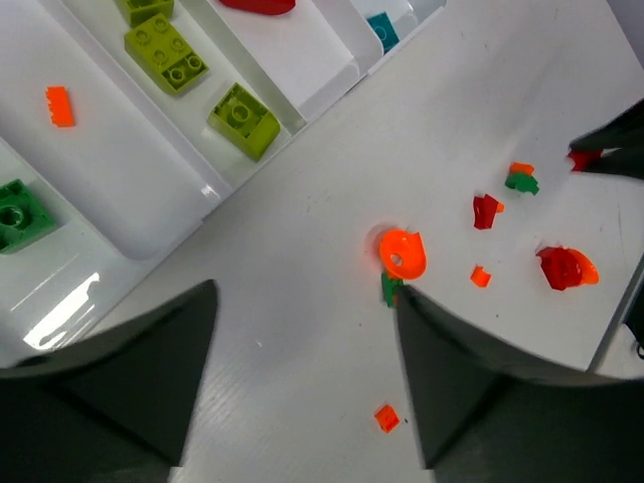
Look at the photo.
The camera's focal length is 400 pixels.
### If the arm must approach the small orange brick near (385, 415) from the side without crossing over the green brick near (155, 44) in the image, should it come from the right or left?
right

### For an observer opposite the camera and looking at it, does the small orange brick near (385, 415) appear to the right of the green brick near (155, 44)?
no

